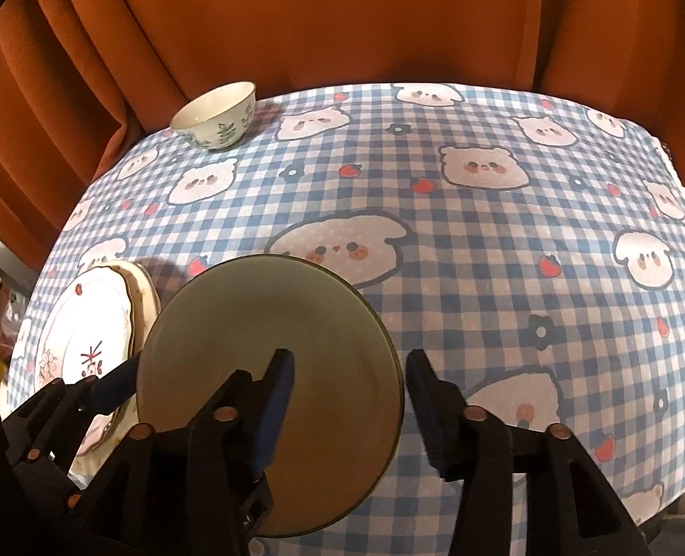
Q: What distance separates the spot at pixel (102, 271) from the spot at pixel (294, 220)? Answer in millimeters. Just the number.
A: 196
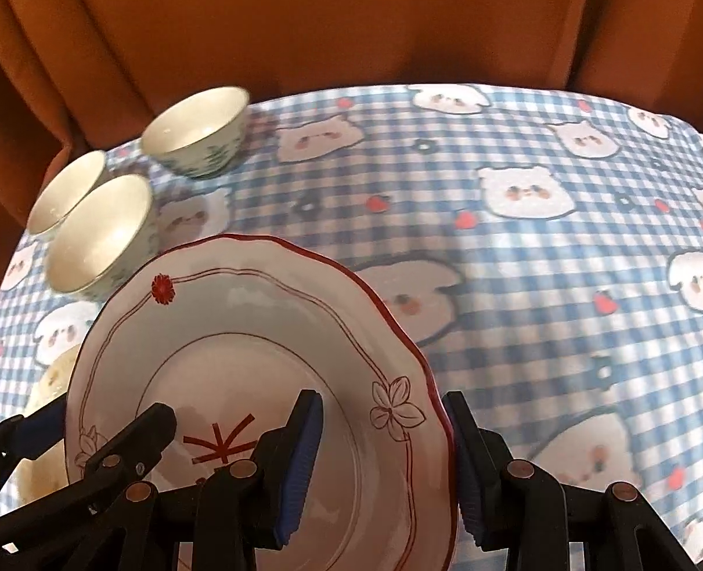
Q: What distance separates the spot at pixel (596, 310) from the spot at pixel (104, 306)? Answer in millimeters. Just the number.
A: 330
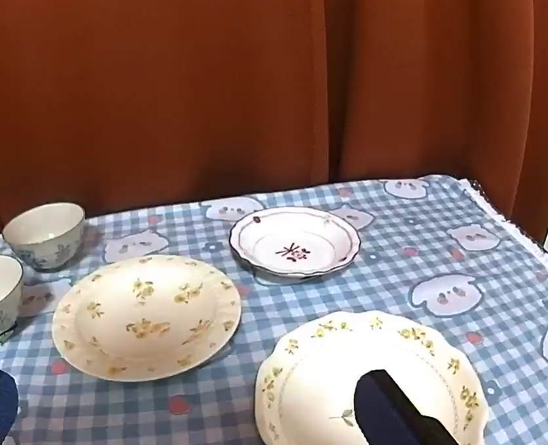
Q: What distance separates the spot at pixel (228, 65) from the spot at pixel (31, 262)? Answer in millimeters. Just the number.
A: 409
